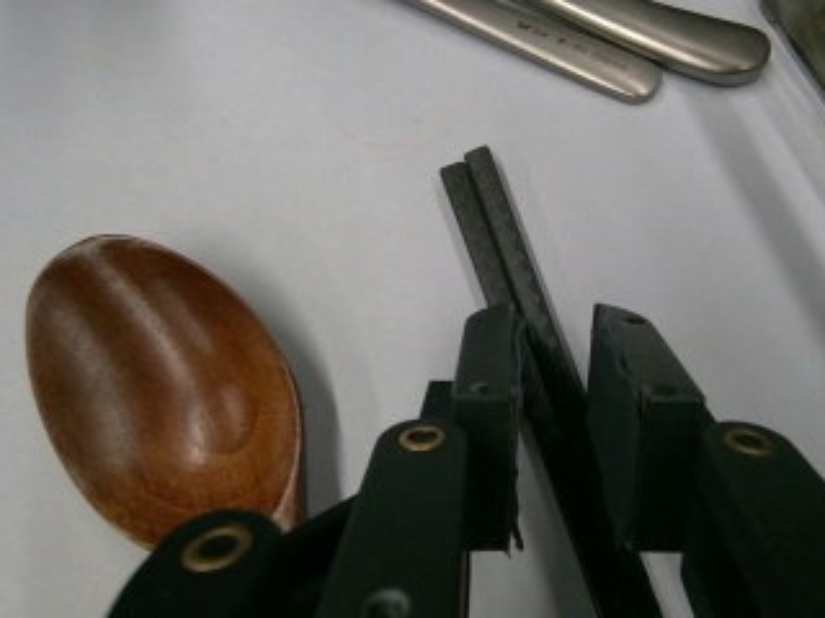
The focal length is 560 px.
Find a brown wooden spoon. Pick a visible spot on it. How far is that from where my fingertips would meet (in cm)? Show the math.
Where the fingertips would meet: at (541, 341), depth ≈ 11.2 cm
Brown wooden spoon: at (158, 374), depth ≈ 9.7 cm
Ahead = object depth − fingertip depth = 9.7 − 11.2 = -1.5 cm
Right of the fingertips ≈ -6.7 cm
Down from the fingertips ≈ 0.5 cm
Straight-line distance = √(ahead² + right² + down²) = √((-1.5)² + (-6.7)² + 0.5²) = 6.9 cm
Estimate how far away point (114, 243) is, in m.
0.103
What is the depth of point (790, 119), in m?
0.133
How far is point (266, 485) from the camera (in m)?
0.095
